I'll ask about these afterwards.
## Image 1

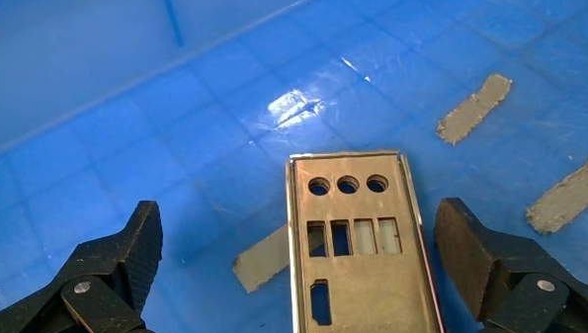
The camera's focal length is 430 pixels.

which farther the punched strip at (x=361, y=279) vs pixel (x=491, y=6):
pixel (x=491, y=6)
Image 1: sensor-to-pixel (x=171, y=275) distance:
0.162 m
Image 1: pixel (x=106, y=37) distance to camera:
0.199 m
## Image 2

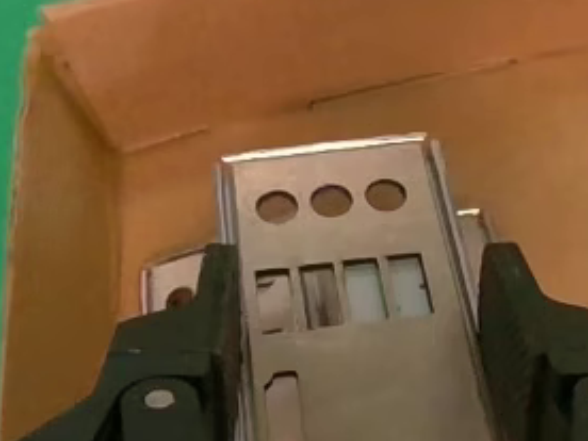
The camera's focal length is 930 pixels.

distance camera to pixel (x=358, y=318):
0.171 m
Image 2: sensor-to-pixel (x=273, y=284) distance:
0.175 m
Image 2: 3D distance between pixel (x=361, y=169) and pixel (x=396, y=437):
0.058 m
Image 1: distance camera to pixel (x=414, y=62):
0.225 m
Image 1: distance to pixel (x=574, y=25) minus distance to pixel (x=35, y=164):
0.041 m
